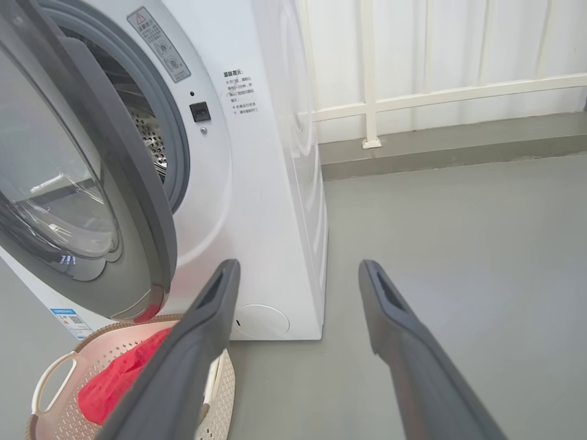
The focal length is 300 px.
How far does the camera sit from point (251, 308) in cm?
51.6

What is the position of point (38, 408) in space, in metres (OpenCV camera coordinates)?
(-0.367, 0.272, 0.408)

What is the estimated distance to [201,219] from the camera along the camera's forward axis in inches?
17.47

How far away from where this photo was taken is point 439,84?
1.025 meters

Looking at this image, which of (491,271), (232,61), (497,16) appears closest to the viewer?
(232,61)

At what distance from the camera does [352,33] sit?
95.4 cm

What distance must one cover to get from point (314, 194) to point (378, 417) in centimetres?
38.8

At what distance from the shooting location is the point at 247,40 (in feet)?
0.971

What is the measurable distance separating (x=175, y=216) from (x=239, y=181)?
13.7cm

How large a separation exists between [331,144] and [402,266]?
25.17 inches

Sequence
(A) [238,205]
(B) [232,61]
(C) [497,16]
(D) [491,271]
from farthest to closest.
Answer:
1. (C) [497,16]
2. (D) [491,271]
3. (A) [238,205]
4. (B) [232,61]

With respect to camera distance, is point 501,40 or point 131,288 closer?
point 131,288

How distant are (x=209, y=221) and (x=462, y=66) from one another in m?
1.018

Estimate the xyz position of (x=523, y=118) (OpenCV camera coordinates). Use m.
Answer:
(0.860, -0.381, 1.101)

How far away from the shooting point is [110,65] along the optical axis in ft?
1.123

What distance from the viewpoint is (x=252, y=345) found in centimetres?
58.3

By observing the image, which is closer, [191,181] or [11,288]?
[191,181]

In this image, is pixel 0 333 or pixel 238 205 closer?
pixel 238 205

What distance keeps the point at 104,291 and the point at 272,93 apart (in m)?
0.329

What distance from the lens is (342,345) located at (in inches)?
21.42

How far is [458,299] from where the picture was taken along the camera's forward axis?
581 mm

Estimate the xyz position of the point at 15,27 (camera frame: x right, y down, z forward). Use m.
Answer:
(-0.186, -0.129, 0.186)

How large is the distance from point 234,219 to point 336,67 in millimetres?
826
